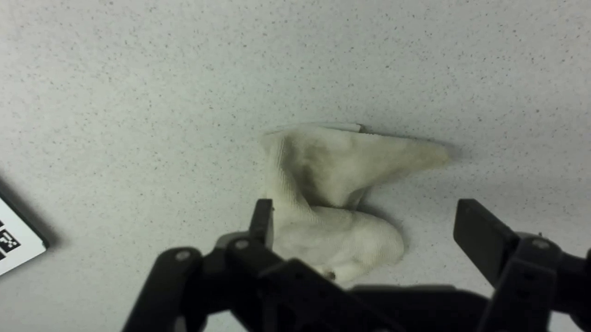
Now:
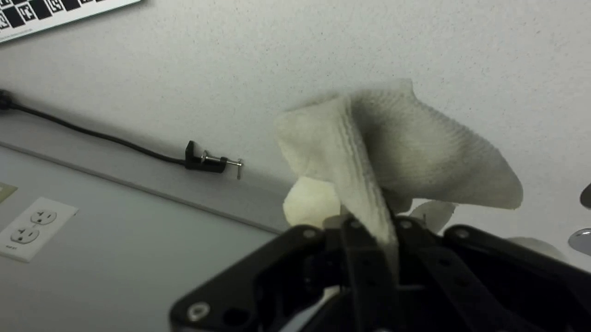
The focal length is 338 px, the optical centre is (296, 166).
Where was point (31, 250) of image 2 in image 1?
out of view
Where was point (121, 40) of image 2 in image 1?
[40, 292]
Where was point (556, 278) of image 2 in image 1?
on the gripper
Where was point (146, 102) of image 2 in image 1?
out of view
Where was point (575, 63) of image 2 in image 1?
out of view
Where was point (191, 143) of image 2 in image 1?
out of view
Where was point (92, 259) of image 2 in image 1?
out of view
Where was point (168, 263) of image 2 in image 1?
out of view
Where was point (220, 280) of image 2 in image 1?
on the gripper
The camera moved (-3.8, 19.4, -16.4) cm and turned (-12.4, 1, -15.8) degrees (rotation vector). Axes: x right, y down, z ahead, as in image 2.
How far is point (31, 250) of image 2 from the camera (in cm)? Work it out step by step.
In image 1: out of view, so can't triangulate
Estimated depth ~ 53.3 cm
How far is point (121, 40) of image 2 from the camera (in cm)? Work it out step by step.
In image 1: (40, 292)
Lens distortion: small
Corrected for the turn = (40, 292) rotated by (12.4, -1, 15.8) degrees = (25, 144)
Disparity in y = 144 - 40 = 104 px
Pixels from centre = 144 - 166 = -22 px
Depth = (focal length * move down - pixels from centre * move ahead) / disparity = (338 * 19.4 - (-22) * (-16.4)) / 104 = (6557.2 - 360.8) / 104 = 6196.4 / 104 = 59.6 cm
